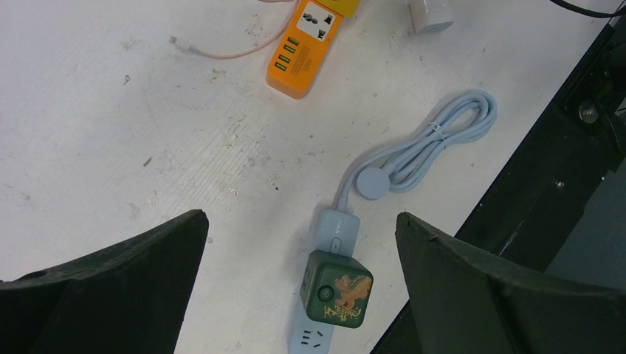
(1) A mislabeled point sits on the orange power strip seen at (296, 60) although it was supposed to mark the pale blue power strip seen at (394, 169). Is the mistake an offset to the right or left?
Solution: Left.
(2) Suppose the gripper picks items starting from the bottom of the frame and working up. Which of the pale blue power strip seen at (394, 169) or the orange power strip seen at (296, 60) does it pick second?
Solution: The orange power strip.
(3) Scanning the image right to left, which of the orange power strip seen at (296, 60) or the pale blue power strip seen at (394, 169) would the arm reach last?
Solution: The orange power strip.
